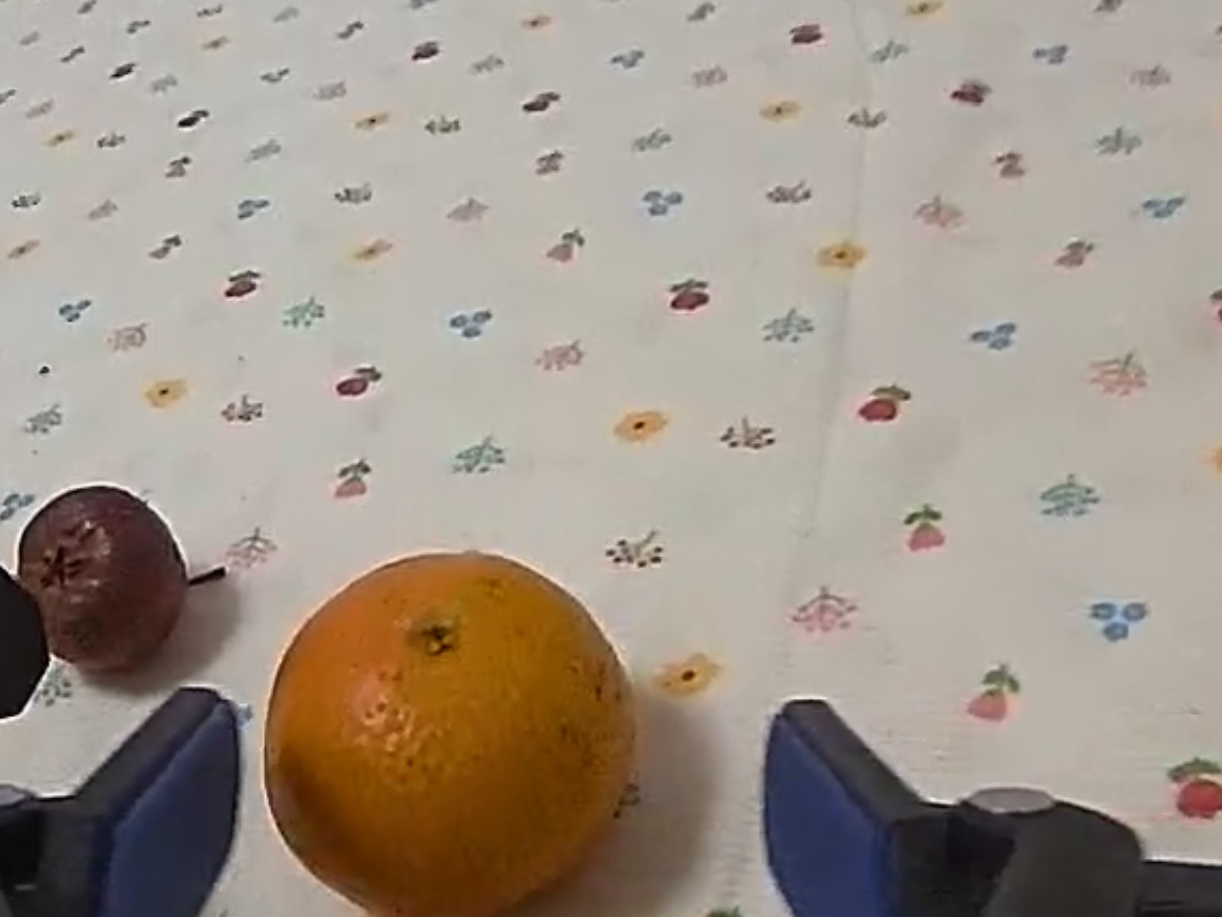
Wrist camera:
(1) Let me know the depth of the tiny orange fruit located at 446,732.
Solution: 16.1 cm
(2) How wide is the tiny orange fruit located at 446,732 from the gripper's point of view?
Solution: 4.1 cm
